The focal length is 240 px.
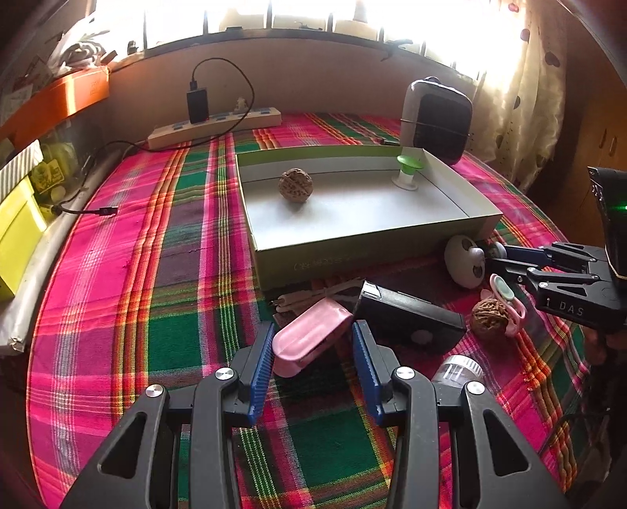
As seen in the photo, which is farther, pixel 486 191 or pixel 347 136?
pixel 347 136

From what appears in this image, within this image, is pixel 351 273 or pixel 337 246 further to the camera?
pixel 351 273

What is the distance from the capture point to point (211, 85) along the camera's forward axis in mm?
377

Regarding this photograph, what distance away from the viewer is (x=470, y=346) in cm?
13.4

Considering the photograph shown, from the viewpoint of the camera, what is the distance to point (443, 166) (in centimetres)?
25.3

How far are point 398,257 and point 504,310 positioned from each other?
91 mm

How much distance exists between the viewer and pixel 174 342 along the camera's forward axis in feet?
0.408

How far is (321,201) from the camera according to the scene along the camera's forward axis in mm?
224

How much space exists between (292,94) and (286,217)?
0.435 metres

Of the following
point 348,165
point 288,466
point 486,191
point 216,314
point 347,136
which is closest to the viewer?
point 288,466

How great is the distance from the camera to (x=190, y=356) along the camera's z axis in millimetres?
120

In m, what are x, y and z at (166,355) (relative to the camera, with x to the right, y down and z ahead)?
(-0.088, 0.053, 0.118)

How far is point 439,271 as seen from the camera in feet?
0.583

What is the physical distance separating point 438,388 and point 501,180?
19.76 inches

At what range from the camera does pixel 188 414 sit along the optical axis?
0.062 metres

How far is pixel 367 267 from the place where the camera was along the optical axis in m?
0.168

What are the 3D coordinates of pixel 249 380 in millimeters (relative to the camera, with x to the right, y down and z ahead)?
(-22, 40, 75)

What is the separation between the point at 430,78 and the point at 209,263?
43.0 cm

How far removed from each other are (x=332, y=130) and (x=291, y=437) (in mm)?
461

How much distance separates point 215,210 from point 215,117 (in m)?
0.302

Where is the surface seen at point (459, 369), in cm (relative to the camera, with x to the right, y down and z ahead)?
(7.5, 5.3, 10.0)

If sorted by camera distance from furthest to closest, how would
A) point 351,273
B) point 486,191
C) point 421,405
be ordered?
point 486,191 > point 351,273 > point 421,405

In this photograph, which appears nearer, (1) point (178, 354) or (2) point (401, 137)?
(1) point (178, 354)
